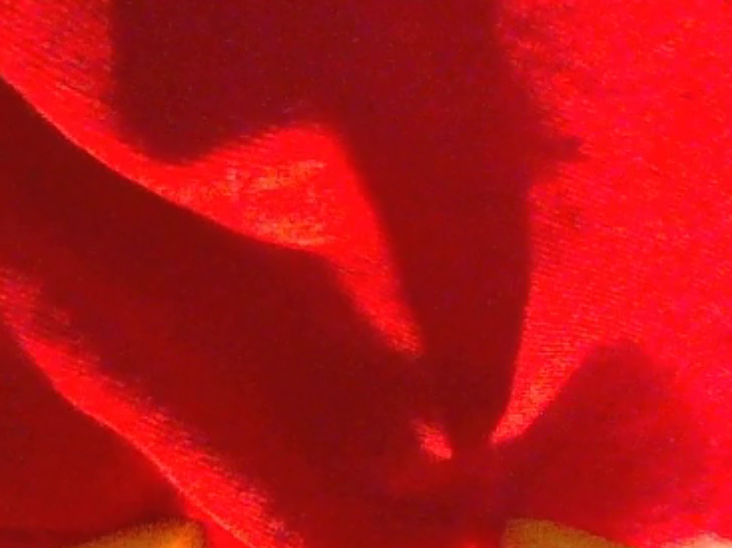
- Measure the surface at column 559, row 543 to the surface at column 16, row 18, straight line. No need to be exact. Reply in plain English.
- The real-world distance between the surface at column 559, row 543 and the surface at column 16, row 18 is approximately 3 in.
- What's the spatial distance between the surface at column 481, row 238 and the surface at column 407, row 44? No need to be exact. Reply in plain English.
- The distance of the surface at column 481, row 238 from the surface at column 407, row 44 is about 1 in.
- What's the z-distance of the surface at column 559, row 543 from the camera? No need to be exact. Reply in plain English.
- The distance between the lens and the surface at column 559, row 543 is 3 in.
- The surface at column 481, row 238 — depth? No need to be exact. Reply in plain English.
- The surface at column 481, row 238 is at a depth of 3 in.
